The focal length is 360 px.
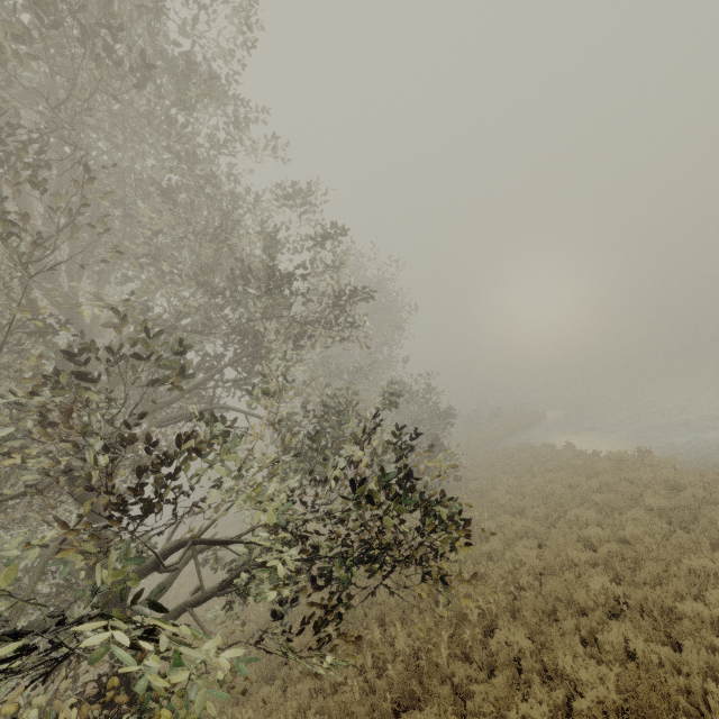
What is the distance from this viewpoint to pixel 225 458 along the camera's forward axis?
424 centimetres

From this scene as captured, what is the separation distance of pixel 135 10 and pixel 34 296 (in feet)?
15.7

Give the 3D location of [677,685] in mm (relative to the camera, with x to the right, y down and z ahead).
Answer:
(4506, 4617, 5086)

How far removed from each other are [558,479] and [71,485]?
16217mm

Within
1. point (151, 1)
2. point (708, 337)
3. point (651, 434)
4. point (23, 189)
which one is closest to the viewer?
point (151, 1)

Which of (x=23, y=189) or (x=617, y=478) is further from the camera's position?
(x=617, y=478)

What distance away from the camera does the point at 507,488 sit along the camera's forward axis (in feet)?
53.6

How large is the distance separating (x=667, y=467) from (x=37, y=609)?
18.1m

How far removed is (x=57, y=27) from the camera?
4.55 metres

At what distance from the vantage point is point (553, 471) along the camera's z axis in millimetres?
17266

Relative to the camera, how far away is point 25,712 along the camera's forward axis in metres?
3.36

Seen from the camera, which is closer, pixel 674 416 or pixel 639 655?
pixel 639 655

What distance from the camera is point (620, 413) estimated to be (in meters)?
27.0

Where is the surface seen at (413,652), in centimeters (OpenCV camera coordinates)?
(120, 642, 789)

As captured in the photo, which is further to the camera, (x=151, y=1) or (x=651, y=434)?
(x=651, y=434)

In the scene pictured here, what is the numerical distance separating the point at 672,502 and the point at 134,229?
51.3ft

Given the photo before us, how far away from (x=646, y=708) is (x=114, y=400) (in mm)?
8216

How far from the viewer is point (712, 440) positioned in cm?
1509

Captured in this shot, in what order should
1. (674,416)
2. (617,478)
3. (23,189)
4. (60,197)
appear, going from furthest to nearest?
(674,416) → (617,478) → (23,189) → (60,197)

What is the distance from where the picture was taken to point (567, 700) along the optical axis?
18.7 feet

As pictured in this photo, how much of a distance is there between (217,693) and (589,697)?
17.8 ft

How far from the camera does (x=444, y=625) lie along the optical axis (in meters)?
7.84

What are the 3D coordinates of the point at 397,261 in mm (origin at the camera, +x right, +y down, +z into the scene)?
(2269, -5926, 21672)
